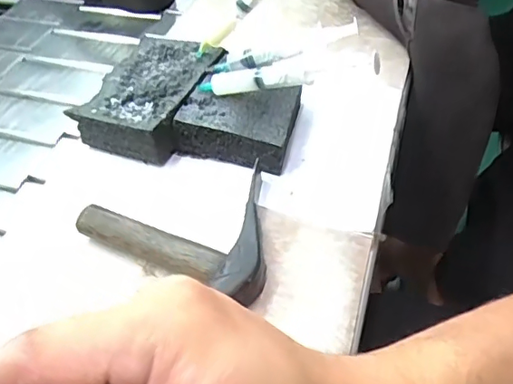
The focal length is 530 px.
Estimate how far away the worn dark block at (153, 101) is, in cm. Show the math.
Opposite edges: (166, 39), (108, 152)
Physical size ~ 10.7 cm
Apparent size = sqrt((166 - 108)**2 + (152 - 39)**2) = 127 px
Depth = focal length * physical size / apparent size = 530 * 10.7 / 127 = 44.7 cm
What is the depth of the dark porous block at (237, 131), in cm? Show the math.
Opposite edges: (172, 124), (294, 124)
Physical size ~ 9.6 cm
Apparent size = 294 - 172 = 122 px
Depth = focal length * physical size / apparent size = 530 * 9.6 / 122 = 41.7 cm
